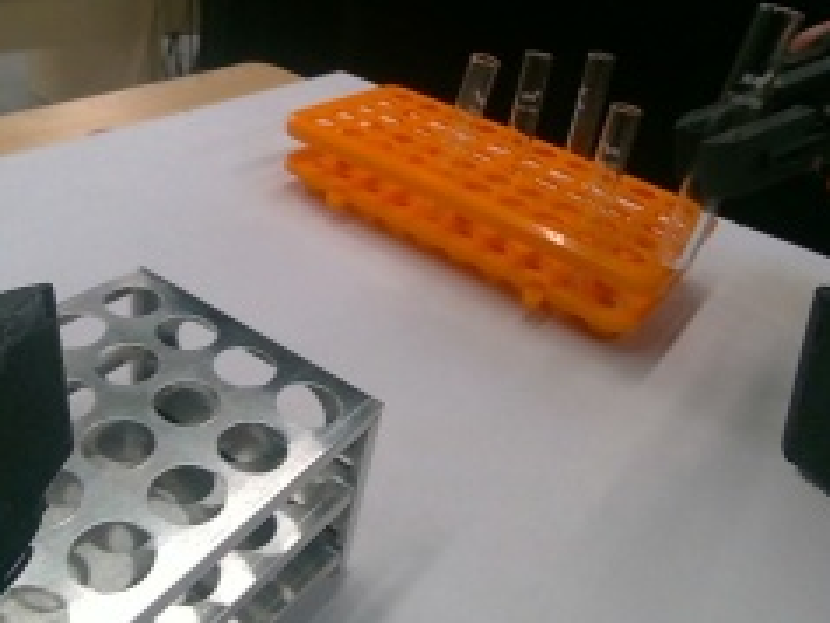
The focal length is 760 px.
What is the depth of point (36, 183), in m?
0.452
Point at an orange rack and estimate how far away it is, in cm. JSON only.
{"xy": [478, 180], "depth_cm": 43.3}
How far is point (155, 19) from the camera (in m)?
1.832
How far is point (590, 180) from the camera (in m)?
0.458
